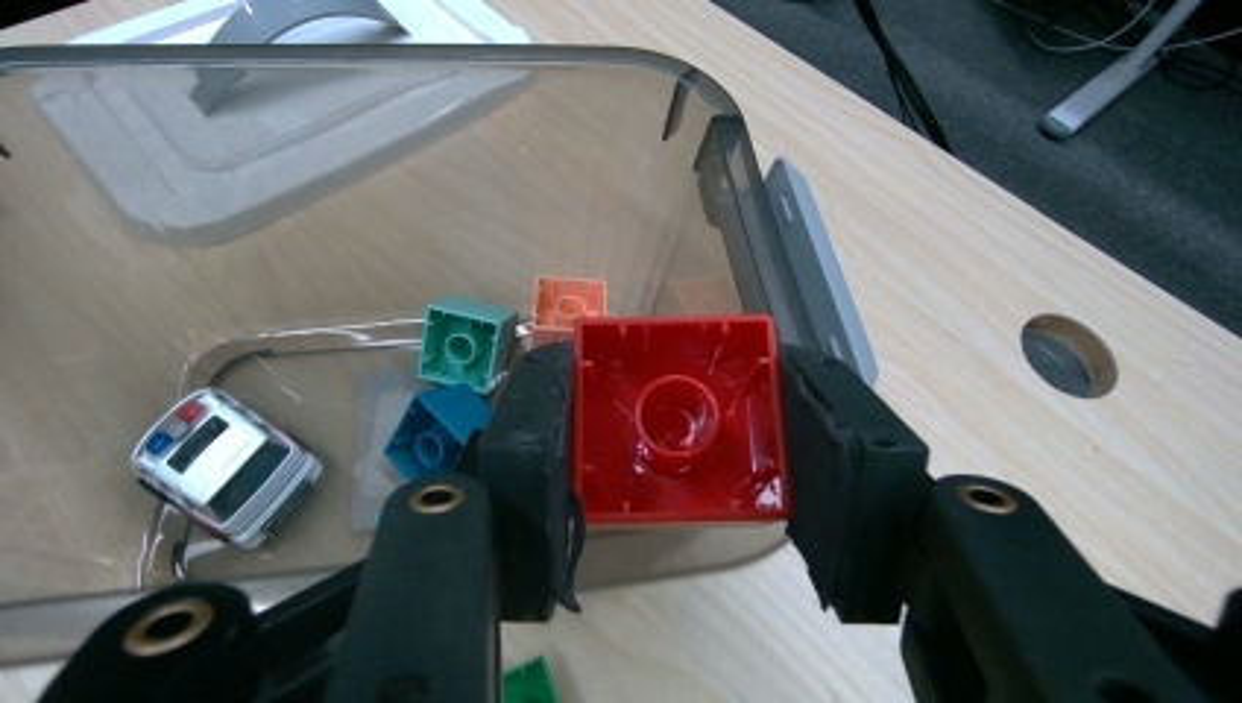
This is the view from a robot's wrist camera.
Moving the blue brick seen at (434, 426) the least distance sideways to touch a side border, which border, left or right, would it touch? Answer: left
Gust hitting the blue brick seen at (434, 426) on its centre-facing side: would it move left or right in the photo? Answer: left
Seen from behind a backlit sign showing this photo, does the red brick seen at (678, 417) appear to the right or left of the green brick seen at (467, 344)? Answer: left
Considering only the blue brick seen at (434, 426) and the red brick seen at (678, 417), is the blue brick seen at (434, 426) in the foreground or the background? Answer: the background
